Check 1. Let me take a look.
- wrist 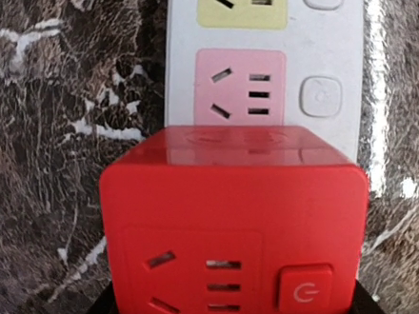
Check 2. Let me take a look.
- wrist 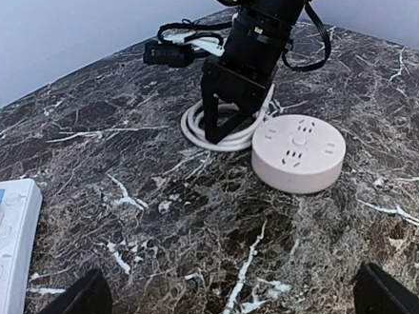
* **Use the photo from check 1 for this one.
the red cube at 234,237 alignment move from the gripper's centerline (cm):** left: 0.1, up: 3.8
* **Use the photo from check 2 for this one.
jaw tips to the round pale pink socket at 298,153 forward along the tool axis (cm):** 20.9
